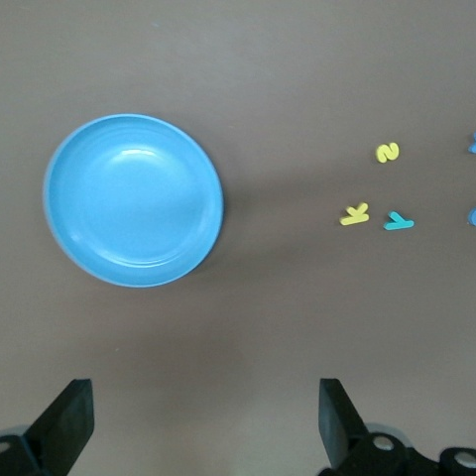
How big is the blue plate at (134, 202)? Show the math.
True size ≈ 19.7 cm
Edges: (44, 200), (222, 200)
Size in the image = 222 - 44 = 178 px
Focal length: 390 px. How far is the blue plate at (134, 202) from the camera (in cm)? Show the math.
Depth = focal length * true size / size in the image = 390 * 19.7 / 178 = 43.2 cm
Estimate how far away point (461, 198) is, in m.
0.464
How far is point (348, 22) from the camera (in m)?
0.403
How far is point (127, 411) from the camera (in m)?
0.541
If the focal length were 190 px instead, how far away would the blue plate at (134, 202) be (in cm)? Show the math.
Depth = focal length * true size / size in the image = 190 * 19.7 / 178 = 21.0 cm
